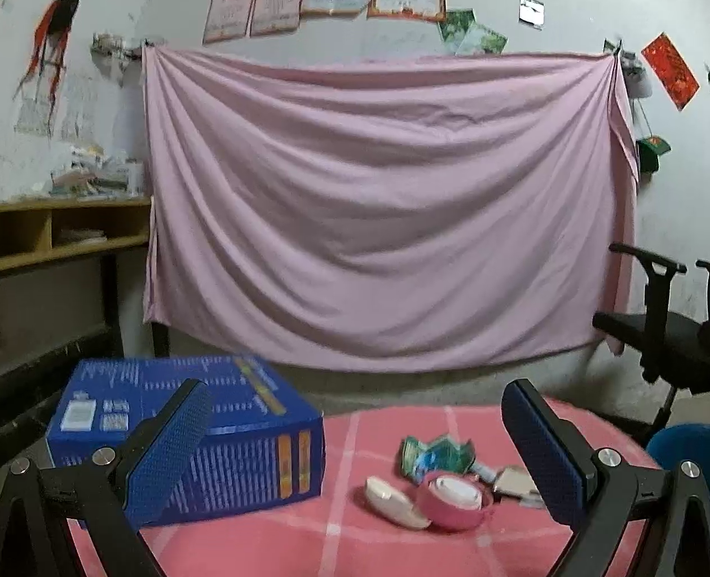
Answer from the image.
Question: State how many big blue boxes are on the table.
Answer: One box

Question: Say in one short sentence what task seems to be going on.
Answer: A two-armed robot or pair of grippers seems to be getting ready to handle the small items on the table.

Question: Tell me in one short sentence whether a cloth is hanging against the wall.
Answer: Yes, a cloth is hanging against the wall.

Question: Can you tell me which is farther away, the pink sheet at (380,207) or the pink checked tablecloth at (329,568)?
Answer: the pink sheet

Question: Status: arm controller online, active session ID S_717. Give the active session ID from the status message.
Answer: S_717

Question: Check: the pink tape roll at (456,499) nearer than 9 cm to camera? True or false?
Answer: false

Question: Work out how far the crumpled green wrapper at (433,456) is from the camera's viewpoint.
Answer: approx. 28.2 cm

